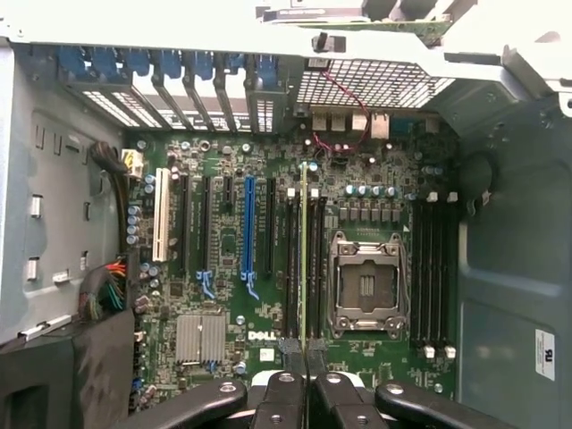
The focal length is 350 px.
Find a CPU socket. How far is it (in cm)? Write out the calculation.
Position in the image: (366, 279)
Edges: (367, 242), (367, 330)
Apparent size = 330 − 242 = 88 px
Actual size ≈ 8.4 cm
Distance from the camera = focal length × actual size ÷ apparent size = 350 × 8.4 ÷ 88 = 33.4 cm
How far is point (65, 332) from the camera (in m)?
0.23
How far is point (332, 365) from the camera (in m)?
0.34
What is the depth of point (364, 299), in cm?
34.1
